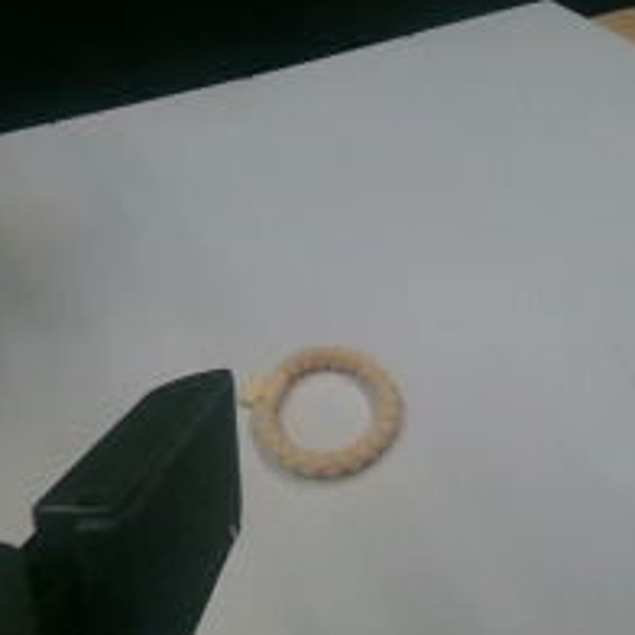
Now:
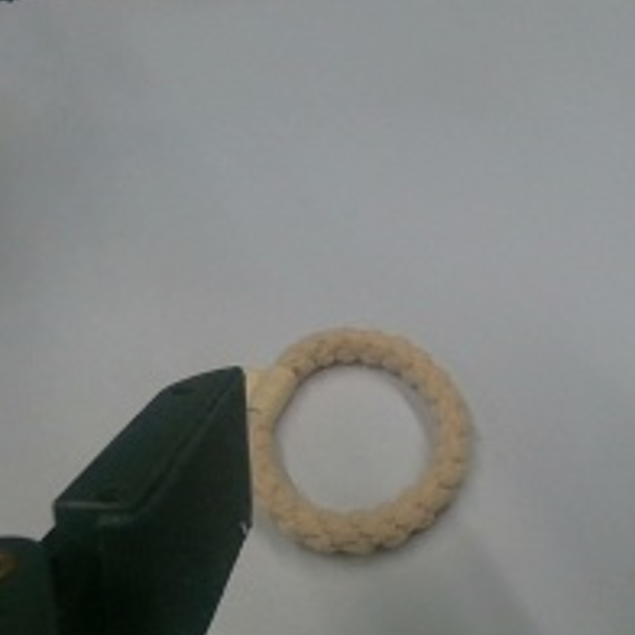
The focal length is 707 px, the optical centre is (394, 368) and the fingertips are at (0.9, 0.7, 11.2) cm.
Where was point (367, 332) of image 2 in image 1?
[335, 348]
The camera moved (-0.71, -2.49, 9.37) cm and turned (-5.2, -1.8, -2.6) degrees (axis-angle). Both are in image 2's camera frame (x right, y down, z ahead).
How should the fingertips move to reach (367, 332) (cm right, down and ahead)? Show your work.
Same point in image 1: (335, 348)
Lens distortion: small
With the camera's turn undone = (335, 348) rotated by (5.2, 1.8, 2.6) degrees = (359, 281)
Shift in y = 281 − 332 = -51 px
Pixels from centre = 281 − 368 = -87 px
Depth = (focal length × move down − pixels from centre × move ahead) ÷ shift = (707 × (-2.49) − (-87) × 9.37) ÷ (-51) = (-1760.43 − (-815.19)) ÷ (-51) = -945.24 ÷ (-51) = 18.5 cm
Right of the camera = (x − centre x) × depth ÷ focal length = (367 − 394) × 18.5 ÷ 707 = -0.7 cm
Down from the camera = (y − centre y) × depth ÷ focal length = (332 − 368) × 18.5 ÷ 707 = -0.9 cm
Offset = (right, down, depth) − fingertips = (-0.7, -0.9, 18.5) − (0.9, 0.7, 11.2) = (-1.6, -1.6, 7.3) cm
Between the fingers? no
